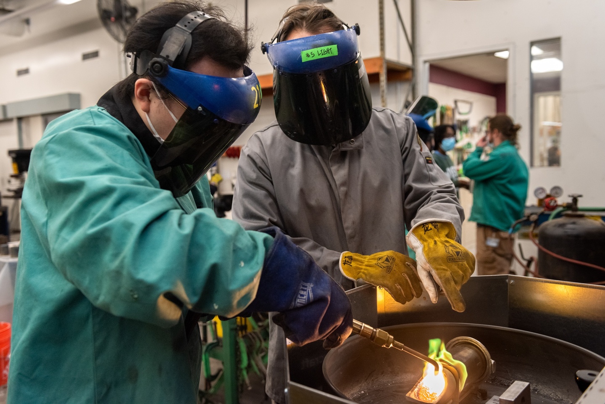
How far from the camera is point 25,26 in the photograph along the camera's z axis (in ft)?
25.6

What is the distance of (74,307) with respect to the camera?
29.0 inches

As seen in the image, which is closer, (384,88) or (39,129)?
(384,88)

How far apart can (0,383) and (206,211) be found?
214 cm

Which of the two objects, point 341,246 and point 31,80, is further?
point 31,80

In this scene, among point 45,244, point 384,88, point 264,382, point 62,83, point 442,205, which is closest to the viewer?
point 45,244

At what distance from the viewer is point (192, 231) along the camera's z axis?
61 cm

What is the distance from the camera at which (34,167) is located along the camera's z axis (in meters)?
0.69

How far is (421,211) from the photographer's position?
4.00 ft

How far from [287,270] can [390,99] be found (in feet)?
15.4

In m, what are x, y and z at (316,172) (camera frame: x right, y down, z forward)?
(0.04, -0.09, 1.34)

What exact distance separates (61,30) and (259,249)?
837 cm

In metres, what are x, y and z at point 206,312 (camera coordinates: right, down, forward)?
(-0.14, 0.16, 0.66)

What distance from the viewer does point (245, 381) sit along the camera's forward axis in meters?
2.83

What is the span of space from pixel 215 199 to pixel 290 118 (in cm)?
234

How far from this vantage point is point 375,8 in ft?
15.1

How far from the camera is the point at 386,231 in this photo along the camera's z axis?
135cm

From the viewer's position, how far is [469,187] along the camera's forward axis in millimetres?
4617

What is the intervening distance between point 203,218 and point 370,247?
80cm

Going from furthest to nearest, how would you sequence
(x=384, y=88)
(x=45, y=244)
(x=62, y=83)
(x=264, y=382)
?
(x=62, y=83)
(x=384, y=88)
(x=264, y=382)
(x=45, y=244)

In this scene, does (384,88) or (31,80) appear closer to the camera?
(384,88)

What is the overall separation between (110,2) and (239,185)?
15.3ft

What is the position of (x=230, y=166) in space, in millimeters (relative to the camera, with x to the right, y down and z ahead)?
(-945, -468, 5941)
